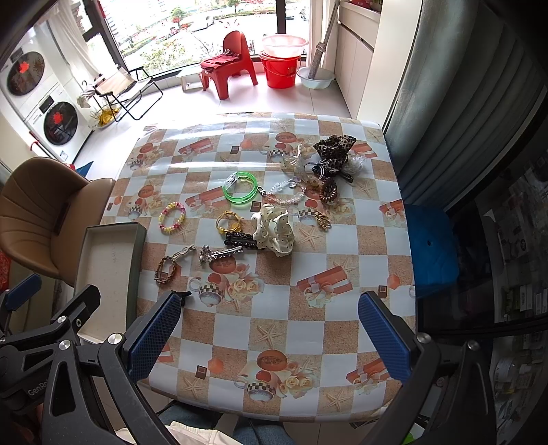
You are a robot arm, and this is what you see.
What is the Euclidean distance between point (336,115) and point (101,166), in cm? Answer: 198.4
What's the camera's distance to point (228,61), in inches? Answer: 48.9
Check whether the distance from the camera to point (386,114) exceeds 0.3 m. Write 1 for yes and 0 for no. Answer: 1
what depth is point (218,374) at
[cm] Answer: 31.4
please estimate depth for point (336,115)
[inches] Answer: 51.8
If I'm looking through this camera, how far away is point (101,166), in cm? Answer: 135.6
